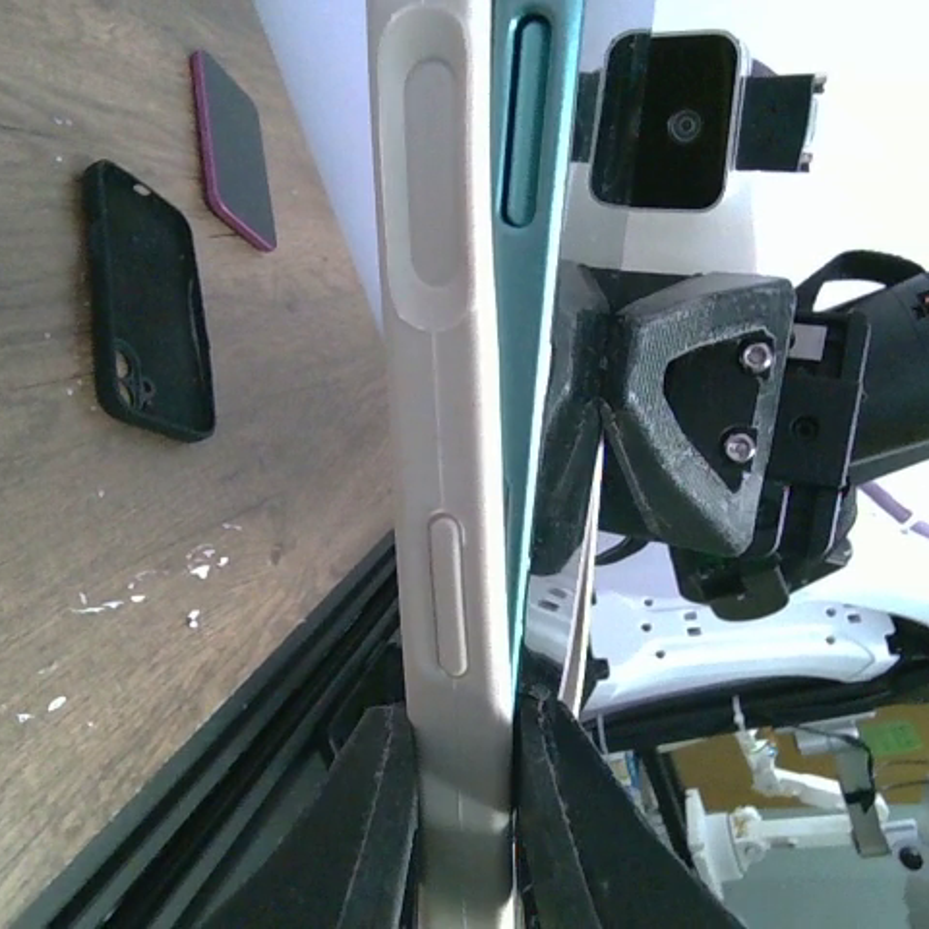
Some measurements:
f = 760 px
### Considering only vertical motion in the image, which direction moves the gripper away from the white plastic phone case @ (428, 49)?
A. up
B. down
B

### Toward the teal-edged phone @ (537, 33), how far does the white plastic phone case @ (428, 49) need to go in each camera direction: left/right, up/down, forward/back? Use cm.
right by 1cm / up by 1cm / forward by 1cm

